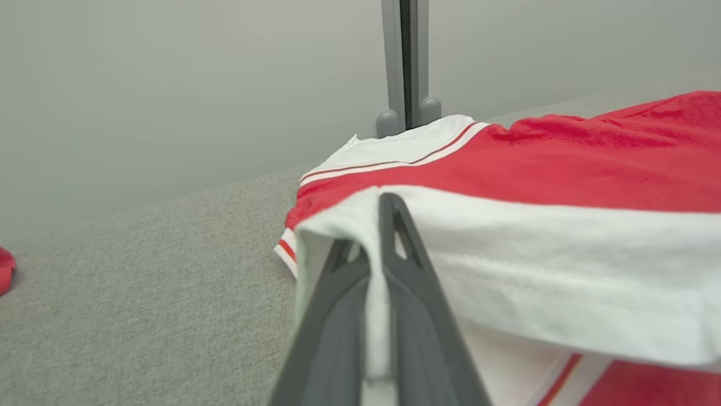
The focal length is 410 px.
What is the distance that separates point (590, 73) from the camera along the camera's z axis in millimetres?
733

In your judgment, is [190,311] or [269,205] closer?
[190,311]

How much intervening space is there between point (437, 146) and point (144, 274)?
21.8 centimetres

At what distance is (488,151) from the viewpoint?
0.288 m

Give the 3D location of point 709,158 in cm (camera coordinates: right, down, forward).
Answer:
(23.0, -3.0, 24.2)

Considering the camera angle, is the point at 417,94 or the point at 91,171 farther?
the point at 417,94

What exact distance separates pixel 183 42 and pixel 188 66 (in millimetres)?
30

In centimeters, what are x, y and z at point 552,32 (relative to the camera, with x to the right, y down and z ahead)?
(33.3, -29.4, 66.7)

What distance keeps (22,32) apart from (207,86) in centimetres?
20.0

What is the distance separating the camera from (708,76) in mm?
393

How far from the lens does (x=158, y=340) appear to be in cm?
20.0

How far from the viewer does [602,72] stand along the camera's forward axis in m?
0.738

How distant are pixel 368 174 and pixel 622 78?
0.728m

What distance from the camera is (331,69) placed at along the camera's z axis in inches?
23.20

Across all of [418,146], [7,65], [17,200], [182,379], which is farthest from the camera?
[17,200]

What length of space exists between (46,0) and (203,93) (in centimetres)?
18.7

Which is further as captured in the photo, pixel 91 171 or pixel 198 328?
pixel 91 171

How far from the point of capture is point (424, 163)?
0.294 meters

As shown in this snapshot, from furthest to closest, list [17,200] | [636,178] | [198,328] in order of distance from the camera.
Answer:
[17,200], [636,178], [198,328]

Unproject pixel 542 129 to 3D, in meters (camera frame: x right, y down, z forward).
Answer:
(0.137, -0.055, 0.290)

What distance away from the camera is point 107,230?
0.298 m

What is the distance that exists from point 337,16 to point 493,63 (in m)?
0.284

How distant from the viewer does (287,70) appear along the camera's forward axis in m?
0.571
